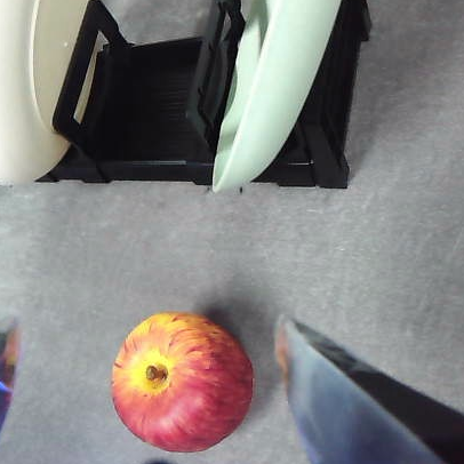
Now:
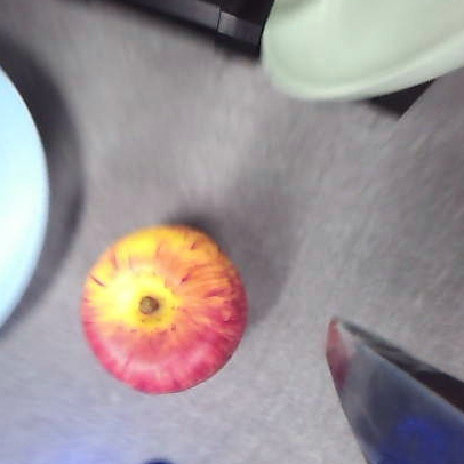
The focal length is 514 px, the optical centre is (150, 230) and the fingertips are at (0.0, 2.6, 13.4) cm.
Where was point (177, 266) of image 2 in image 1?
[164, 336]
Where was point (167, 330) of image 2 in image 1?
[167, 388]
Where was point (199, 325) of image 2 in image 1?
[186, 376]
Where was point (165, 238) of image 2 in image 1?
[156, 318]
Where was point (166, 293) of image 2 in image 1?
[162, 359]
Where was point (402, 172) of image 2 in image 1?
[361, 227]
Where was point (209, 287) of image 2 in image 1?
[189, 345]
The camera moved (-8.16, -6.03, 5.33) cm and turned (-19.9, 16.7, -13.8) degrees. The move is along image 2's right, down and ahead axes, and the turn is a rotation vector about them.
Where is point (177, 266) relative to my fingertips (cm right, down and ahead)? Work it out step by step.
Match in image 1: (164, 336)
Lens distortion: small
With the camera's turn undone = (164, 336) rotated by (19.9, -16.7, 13.8) degrees = (7, 138)
Disparity in x = 7 − 177 = -170 px
Pixels from centre = 7 − 150 = -143 px
Depth = (focal length × move right − pixels from centre × move ahead) / disparity = (514 × (-8.16) − (-143) × 5.33) / (-170) = (-4194.24 − (-762.19)) / (-170) = -3432.05 / (-170) = 20.2 cm
Right of the camera = (x − centre x) × depth / focal length = (177 − 150) × 20.2 / 514 = 1.1 cm
Down from the camera = (y − centre y) × depth / focal length = (266 − 230) × 20.2 / 514 = 1.4 cm
From the fingertips = (right, down, depth) − fingertips = (1.1, 1.4, 20.2) − (0.0, 2.6, 13.4) = (1.1, -1.2, 6.8) cm
Would closing now pinch that exact spot? no
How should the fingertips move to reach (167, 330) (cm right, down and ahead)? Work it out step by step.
Match in image 1: (167, 388)
Lens distortion: small
With the camera's turn undone = (167, 388) rotated by (19.9, -16.7, 13.8) degrees = (0, 189)
Disparity in x = 0 − 167 = -167 px
Pixels from centre = 0 − 150 = -150 px
Depth = (focal length × move right − pixels from centre × move ahead) / disparity = (514 × (-8.16) − (-150) × 5.33) / (-167) = (-4194.24 − (-799.5)) / (-167) = -3394.74 / (-167) = 20.3 cm
Right of the camera = (x − centre x) × depth / focal length = (167 − 150) × 20.3 / 514 = 0.7 cm
Down from the camera = (y − centre y) × depth / focal length = (330 − 230) × 20.3 / 514 = 3.9 cm
From the fingertips = (right, down, depth) − fingertips = (0.7, 3.9, 20.3) − (0.0, 2.6, 13.4) = (0.7, 1.3, 6.9) cm
Would closing now pinch that exact spot? no
